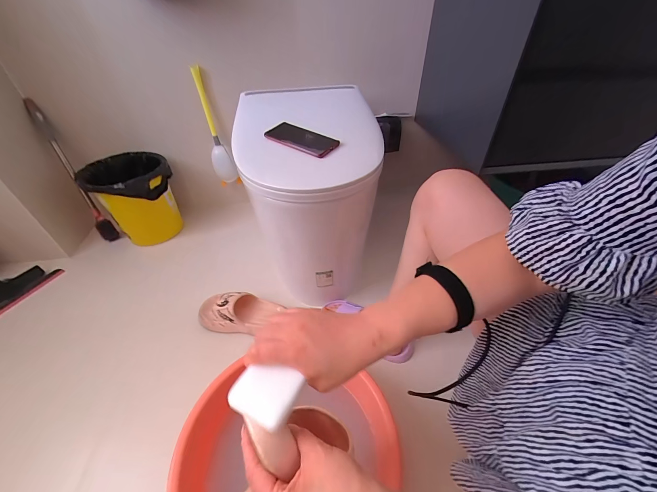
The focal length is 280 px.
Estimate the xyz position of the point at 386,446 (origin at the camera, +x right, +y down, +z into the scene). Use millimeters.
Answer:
(98, 341, 475)

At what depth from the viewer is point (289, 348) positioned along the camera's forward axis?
0.283 meters

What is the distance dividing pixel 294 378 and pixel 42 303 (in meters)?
1.164

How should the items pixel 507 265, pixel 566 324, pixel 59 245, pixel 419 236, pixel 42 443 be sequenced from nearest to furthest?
pixel 507 265 < pixel 566 324 < pixel 419 236 < pixel 42 443 < pixel 59 245

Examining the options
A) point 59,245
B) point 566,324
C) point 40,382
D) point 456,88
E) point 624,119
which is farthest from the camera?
point 456,88

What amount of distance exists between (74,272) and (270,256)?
30.74 inches

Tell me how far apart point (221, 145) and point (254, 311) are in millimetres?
677

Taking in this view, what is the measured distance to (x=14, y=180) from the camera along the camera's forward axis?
880mm

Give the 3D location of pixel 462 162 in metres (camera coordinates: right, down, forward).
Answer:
(0.661, -0.412, 1.382)

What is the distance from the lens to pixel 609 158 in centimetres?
77.5

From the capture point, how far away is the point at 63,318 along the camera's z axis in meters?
0.980

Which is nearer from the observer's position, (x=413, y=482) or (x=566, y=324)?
(x=566, y=324)

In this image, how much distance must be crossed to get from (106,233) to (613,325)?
1445 mm

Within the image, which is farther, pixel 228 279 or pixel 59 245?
pixel 59 245

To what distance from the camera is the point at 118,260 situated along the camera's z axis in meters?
1.110

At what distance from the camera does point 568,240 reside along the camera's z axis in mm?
251

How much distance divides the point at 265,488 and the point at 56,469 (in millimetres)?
896

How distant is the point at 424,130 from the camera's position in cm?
120.5

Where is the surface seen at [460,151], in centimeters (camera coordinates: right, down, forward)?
(64.1, -45.7, 135.6)

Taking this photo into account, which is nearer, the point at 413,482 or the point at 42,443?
the point at 413,482

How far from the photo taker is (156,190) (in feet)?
3.201

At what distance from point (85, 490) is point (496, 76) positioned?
2020 millimetres

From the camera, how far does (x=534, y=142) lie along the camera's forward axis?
71.9 centimetres
